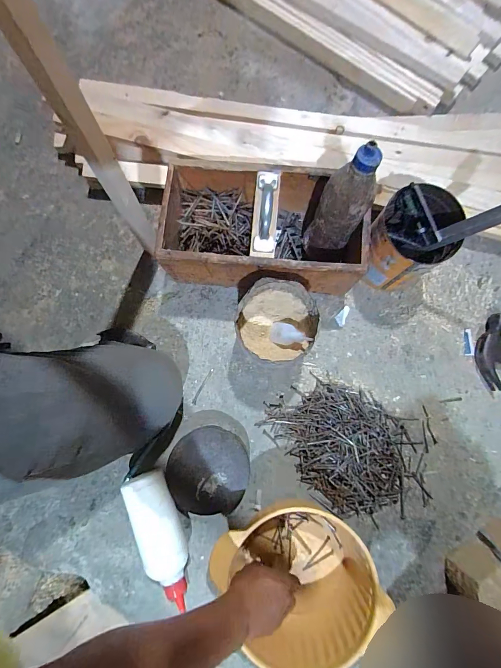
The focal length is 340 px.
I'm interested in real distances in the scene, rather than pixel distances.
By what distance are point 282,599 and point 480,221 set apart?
60.0 cm

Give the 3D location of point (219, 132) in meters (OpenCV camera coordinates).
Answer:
(-0.058, -0.379, 0.628)

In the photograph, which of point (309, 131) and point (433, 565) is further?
point (309, 131)

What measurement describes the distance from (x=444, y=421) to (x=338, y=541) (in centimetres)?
28.4

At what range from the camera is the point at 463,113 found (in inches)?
27.53

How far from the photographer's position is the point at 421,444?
0.604 m

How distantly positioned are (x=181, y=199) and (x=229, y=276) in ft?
0.564

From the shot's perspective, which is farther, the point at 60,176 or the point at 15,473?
the point at 60,176

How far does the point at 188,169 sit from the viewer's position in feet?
1.791

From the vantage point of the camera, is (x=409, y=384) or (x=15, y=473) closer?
(x=15, y=473)

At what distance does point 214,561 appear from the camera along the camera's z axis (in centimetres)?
47.1

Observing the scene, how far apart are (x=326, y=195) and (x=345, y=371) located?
310 mm

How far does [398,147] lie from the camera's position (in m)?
0.656

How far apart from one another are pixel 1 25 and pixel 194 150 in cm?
40.7

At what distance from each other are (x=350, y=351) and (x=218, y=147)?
0.456 metres

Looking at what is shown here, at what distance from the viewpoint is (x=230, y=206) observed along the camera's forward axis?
23.66 inches

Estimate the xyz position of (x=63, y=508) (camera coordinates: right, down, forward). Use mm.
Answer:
(-322, 301, 585)

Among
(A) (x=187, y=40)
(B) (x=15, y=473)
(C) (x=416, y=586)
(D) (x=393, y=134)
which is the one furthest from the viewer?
(A) (x=187, y=40)

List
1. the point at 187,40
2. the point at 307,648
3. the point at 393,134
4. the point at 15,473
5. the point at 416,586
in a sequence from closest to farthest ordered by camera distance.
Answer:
the point at 15,473 → the point at 307,648 → the point at 416,586 → the point at 393,134 → the point at 187,40

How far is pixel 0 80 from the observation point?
0.755 m

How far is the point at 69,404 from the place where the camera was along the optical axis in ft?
1.318

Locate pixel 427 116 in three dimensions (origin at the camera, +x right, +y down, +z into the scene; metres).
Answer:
(0.364, -0.449, 0.688)

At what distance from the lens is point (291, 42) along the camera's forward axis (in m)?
0.757
